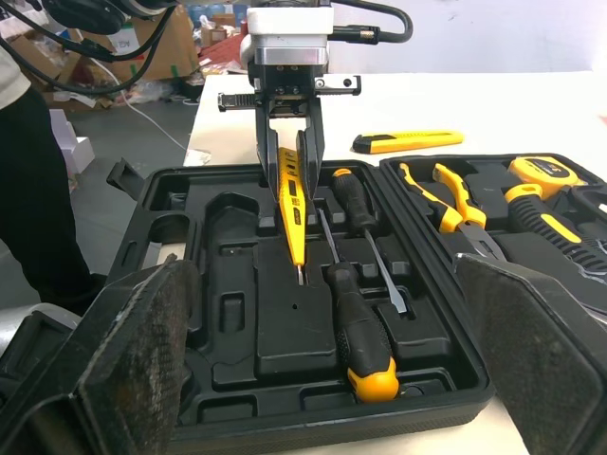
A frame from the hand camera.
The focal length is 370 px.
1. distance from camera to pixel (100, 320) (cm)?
6.3 centimetres
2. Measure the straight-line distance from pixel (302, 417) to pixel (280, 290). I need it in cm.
7.6 centimetres
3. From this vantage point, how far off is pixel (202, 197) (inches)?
11.4 inches
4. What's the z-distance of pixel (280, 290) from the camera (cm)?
21.3 centimetres
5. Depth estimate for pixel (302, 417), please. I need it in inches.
5.9 inches
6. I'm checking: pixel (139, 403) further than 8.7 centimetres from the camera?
no
